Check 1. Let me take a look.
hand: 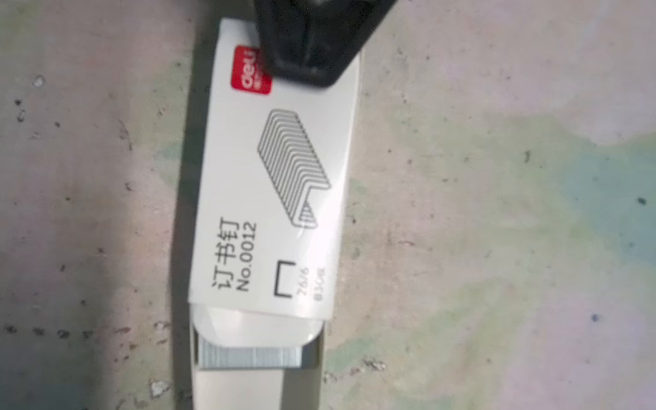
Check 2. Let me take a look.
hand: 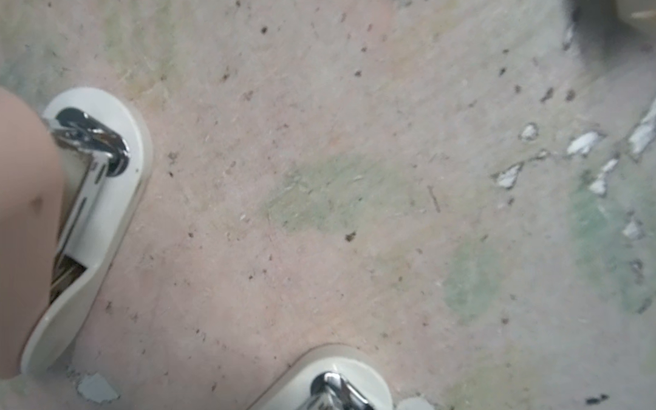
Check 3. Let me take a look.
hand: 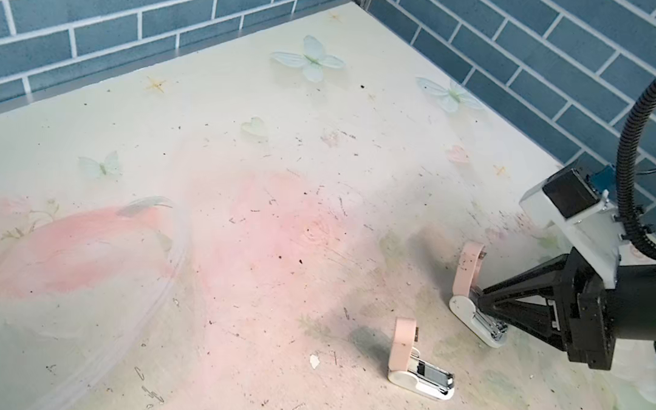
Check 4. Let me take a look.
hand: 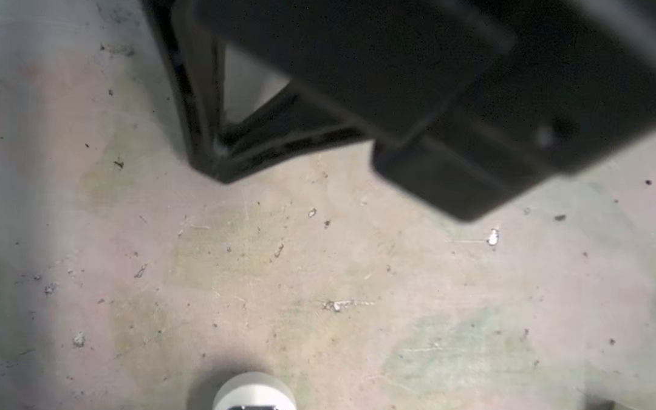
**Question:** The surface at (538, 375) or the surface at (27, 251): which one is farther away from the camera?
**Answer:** The surface at (538, 375).

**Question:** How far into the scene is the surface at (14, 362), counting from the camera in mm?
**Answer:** About 121 mm.

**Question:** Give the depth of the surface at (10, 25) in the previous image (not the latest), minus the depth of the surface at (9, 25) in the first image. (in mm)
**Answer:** 307 mm.

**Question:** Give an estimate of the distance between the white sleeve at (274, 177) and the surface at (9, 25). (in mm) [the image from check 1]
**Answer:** About 73 mm.

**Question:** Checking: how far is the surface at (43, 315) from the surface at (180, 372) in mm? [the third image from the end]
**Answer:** About 42 mm.

